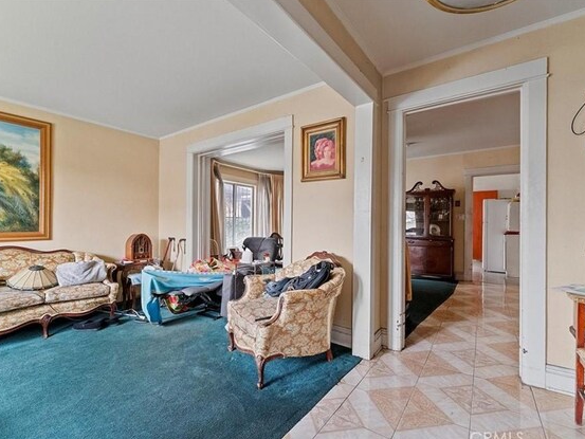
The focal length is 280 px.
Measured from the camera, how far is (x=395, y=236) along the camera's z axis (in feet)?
8.43

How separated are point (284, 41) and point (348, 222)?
1.61m

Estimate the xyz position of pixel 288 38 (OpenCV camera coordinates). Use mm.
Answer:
(-24, -997, 1566)

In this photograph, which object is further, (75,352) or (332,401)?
(75,352)

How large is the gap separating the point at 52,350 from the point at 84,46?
8.76 feet

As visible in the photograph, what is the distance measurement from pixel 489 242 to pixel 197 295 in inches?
270

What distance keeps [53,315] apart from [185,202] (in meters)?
2.06

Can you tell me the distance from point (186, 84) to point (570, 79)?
3142 mm

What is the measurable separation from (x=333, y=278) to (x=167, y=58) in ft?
7.74

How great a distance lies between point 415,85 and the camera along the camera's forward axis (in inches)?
98.5

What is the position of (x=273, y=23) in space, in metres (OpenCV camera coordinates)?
(-0.10, -1.00, 1.44)

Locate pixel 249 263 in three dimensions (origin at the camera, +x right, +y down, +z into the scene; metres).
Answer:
(-0.54, 0.55, 3.49)

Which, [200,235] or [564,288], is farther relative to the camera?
[200,235]

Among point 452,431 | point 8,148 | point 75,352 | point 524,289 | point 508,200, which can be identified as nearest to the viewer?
point 452,431

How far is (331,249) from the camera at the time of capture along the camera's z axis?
2.80 m

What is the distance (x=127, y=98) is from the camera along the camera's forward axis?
325 cm

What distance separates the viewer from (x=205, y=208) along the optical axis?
14.4ft

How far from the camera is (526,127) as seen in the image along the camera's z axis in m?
2.03

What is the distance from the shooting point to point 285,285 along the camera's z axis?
8.40 feet

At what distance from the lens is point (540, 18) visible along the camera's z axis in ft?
6.41

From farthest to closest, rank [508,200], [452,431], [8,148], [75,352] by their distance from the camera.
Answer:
[508,200] > [8,148] > [75,352] > [452,431]

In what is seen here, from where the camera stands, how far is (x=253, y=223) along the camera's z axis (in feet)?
23.2
